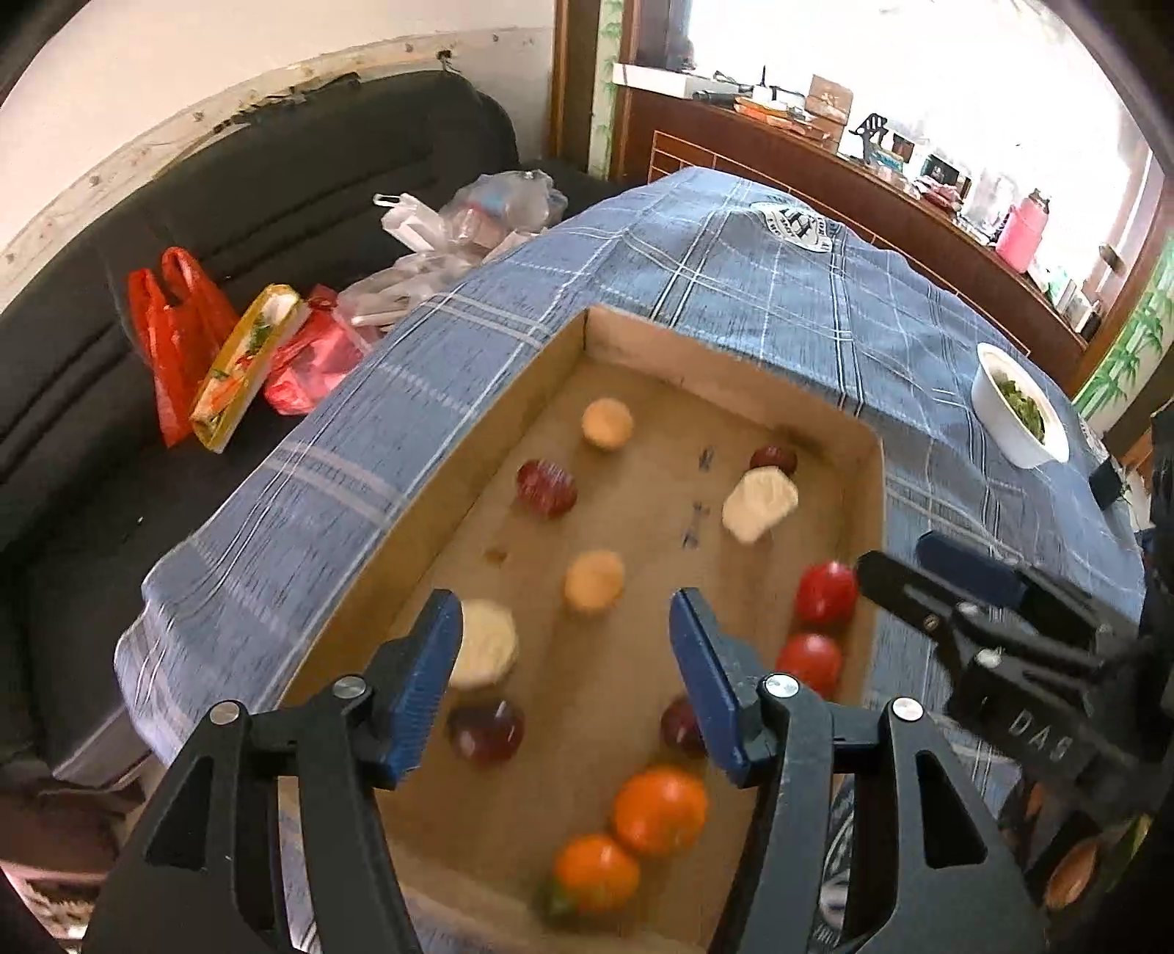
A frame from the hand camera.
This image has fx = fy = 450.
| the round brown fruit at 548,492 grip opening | 3.2 centimetres |
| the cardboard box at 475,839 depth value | 13.8 centimetres |
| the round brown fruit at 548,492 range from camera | 21.6 centimetres |
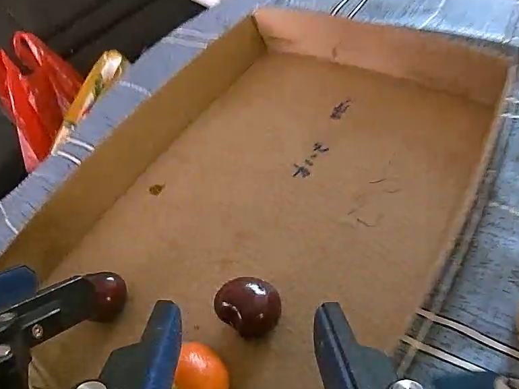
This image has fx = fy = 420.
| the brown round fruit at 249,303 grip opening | 2.9 centimetres |
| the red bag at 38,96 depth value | 90.1 centimetres |
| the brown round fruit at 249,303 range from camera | 17.6 centimetres |
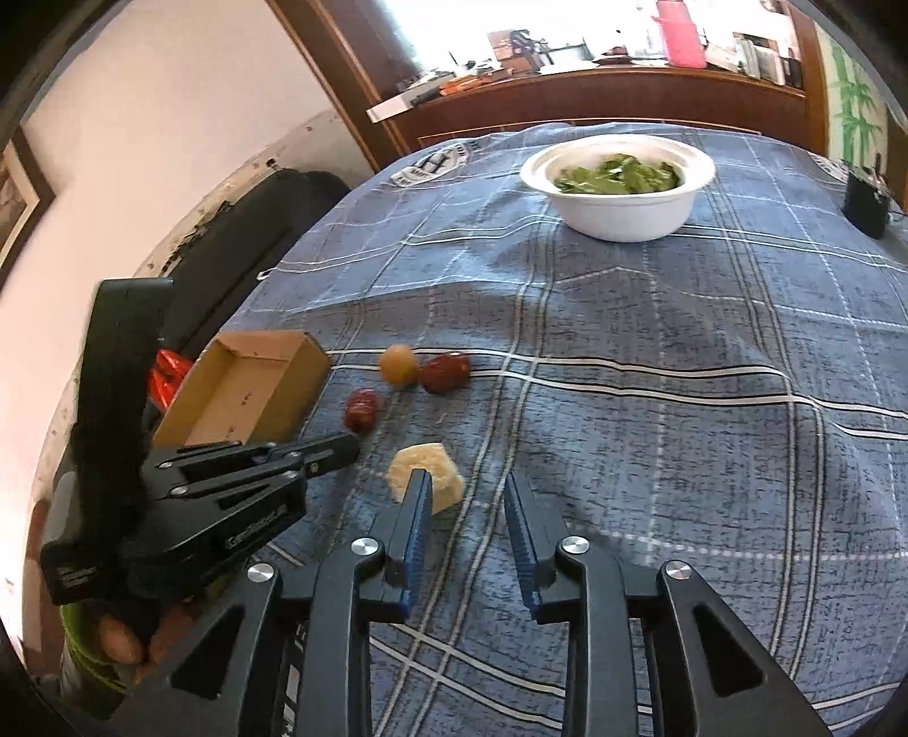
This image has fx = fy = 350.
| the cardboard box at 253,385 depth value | 29.6 centimetres |
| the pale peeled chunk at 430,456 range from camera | 15.4 centimetres |
